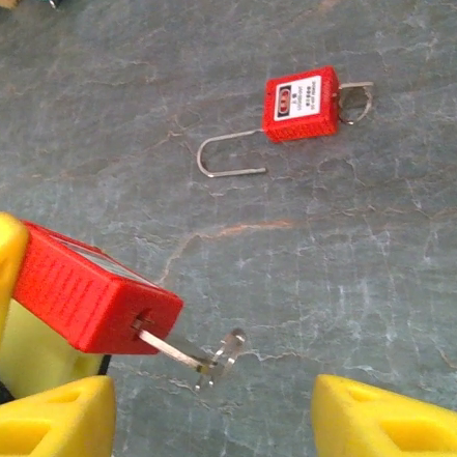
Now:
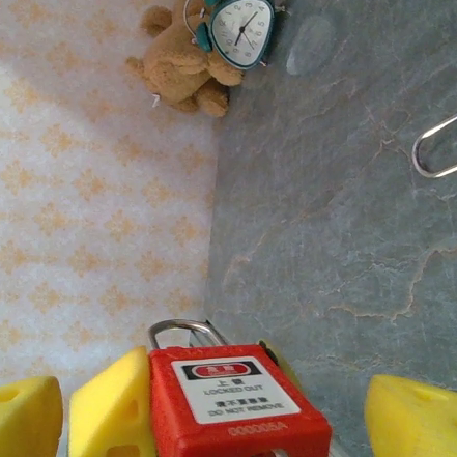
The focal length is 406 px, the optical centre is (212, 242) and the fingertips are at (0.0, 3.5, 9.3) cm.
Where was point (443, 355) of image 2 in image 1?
[184, 321]
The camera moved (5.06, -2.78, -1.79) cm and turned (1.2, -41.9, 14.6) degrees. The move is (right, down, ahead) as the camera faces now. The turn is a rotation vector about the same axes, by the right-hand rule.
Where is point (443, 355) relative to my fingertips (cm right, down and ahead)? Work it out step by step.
In image 1: (184, 321)
Lens distortion: small
Corrected for the turn = (184, 321) rotated by (-1.2, 41.9, -14.6) degrees = (558, 313)
Parallax in x = 558 - 443 = 115 px
Pixels from centre = 558 - 212 = 346 px
Depth = (focal length * move right - pixels from centre * move ahead) / parallax = (406 * 5.06 - 346 * (-1.79)) / 115 = (2054.36 - (-619.34)) / 115 = 2673.7 / 115 = 23.2 cm
Right of the camera ≈ 13.3 cm
Down from the camera ≈ 6.6 cm
From the fingertips = (right, down, depth) - fingertips = (13.3, 6.6, 23.2) - (0.0, 3.5, 9.3) = (13.3, 3.1, 13.9) cm
Between the fingers? no
